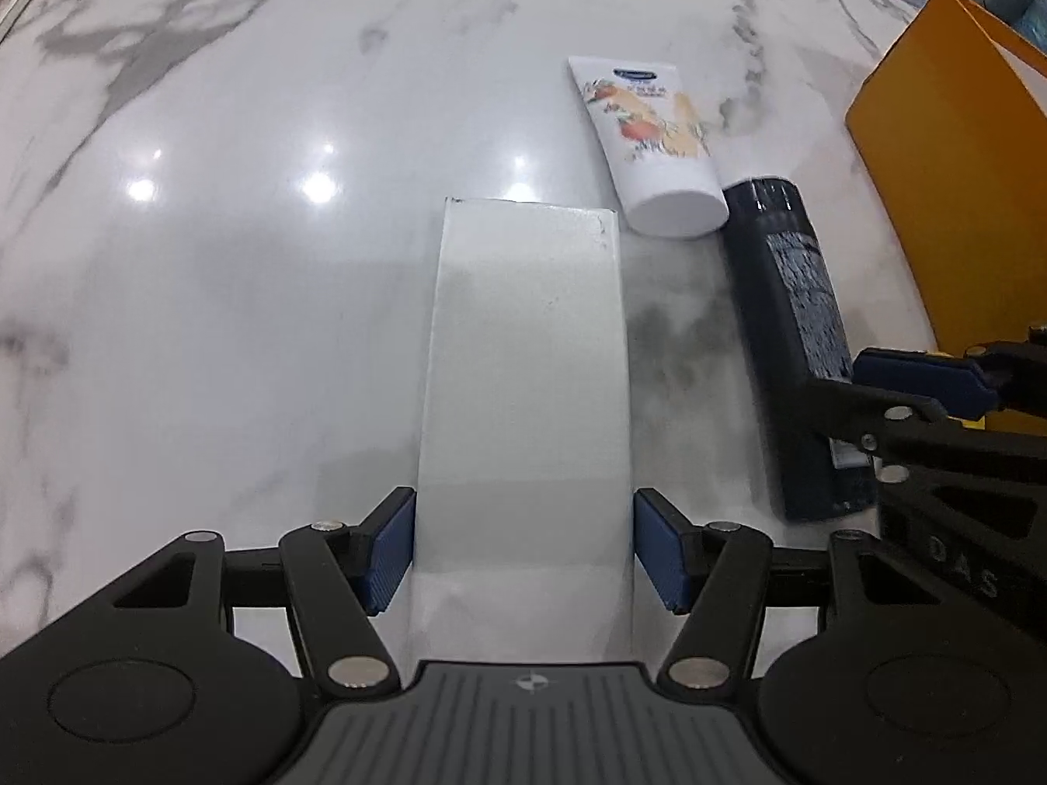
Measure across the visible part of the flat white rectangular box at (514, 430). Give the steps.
Actual size ≈ 5.5 cm
Opposite edges: (421, 429), (630, 433)
Apparent size = sqrt((630 - 421)^2 + (433 - 429)^2) = 209 px
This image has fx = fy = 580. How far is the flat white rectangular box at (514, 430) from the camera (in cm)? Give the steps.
Distance = focal length * actual size / apparent size = 580 * 5.5 / 209 = 15.3 cm
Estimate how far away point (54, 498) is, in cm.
14.6
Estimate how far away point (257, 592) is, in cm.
8.6
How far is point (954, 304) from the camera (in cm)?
22.9
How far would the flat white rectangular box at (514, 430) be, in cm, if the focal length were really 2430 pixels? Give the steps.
Distance = focal length * actual size / apparent size = 2430 * 5.5 / 209 = 63.9 cm
